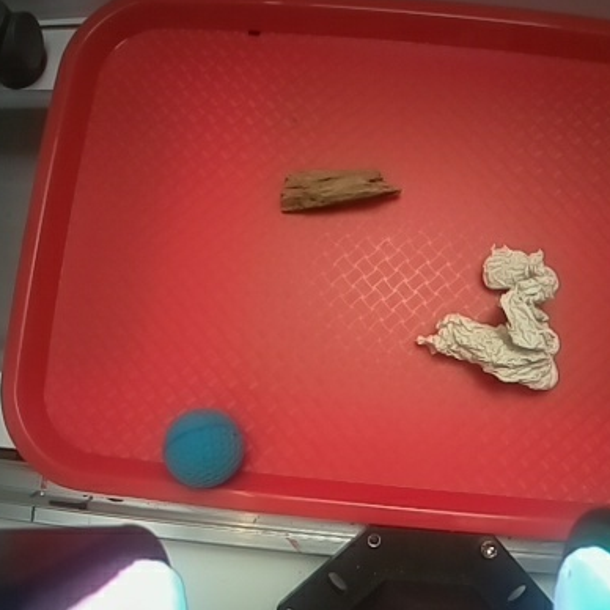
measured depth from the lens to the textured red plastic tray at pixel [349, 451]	29 centimeters
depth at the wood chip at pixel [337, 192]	29 centimeters
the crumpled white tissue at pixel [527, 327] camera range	26 centimeters
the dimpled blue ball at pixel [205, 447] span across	4 centimeters
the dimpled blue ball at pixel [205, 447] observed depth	26 centimeters
